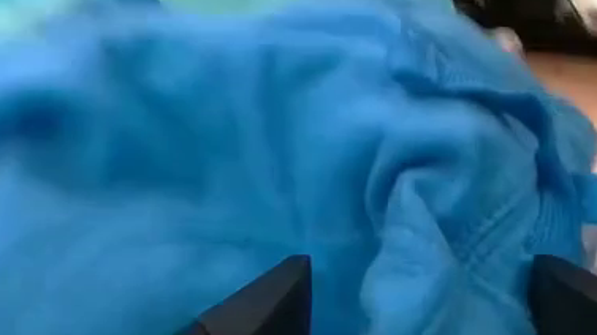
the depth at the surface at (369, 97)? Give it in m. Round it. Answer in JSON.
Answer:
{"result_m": 0.14}
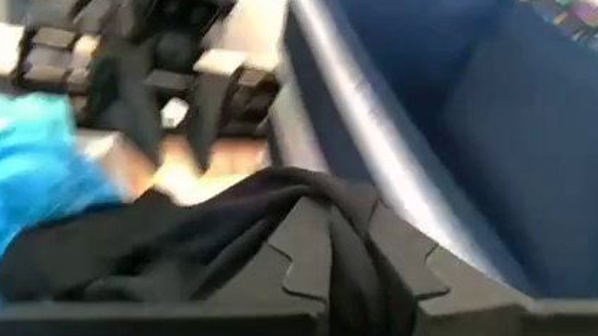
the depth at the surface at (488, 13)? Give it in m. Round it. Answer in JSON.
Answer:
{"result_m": 0.49}
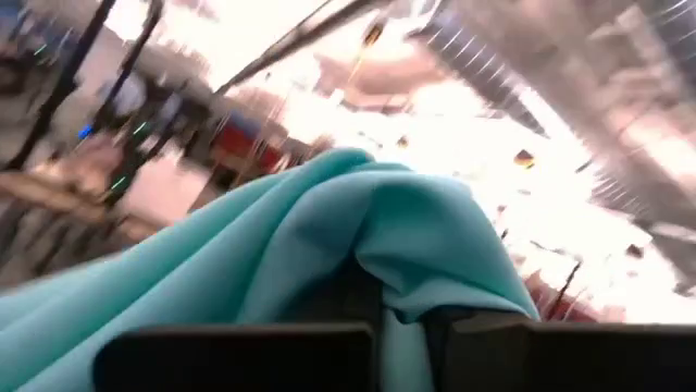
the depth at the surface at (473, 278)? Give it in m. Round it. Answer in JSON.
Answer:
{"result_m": 0.07}
